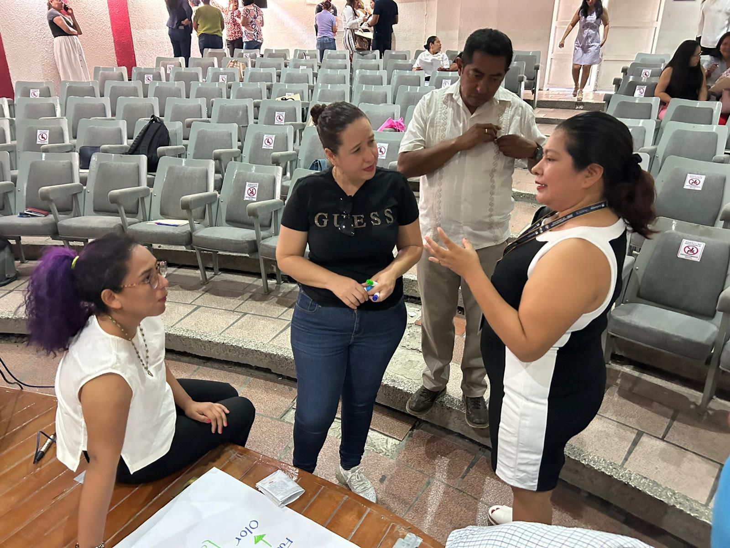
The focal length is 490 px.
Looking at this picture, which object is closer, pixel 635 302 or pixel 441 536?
pixel 441 536

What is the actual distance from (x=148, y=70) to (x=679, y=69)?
731 cm

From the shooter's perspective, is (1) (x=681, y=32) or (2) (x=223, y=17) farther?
(2) (x=223, y=17)

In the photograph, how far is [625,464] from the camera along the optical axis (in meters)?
1.86

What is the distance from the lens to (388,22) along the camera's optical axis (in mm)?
7977

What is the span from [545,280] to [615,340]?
1.75 metres

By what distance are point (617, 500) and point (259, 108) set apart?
4.70 metres

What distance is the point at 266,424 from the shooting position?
7.50ft

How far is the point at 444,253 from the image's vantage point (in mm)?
1117

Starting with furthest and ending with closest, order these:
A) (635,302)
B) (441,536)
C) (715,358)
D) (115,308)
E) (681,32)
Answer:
1. (681,32)
2. (635,302)
3. (715,358)
4. (441,536)
5. (115,308)

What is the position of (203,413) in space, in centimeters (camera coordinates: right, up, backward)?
(-50, -43, -151)

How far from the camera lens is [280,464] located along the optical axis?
1.40 meters

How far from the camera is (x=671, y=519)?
1643mm

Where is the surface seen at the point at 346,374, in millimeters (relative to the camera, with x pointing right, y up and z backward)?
(-57, -317, -1558)

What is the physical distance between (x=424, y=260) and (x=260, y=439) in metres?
1.11

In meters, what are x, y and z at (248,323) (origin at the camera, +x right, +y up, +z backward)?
(-0.70, -0.30, -2.94)

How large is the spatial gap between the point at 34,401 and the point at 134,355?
2.92 feet

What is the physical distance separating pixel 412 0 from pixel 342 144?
405 inches

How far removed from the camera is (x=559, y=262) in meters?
1.01

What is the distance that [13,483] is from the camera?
55.6 inches

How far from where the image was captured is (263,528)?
46.4 inches

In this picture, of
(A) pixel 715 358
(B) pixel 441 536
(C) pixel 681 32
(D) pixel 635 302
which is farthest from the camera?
(C) pixel 681 32

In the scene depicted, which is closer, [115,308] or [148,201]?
[115,308]
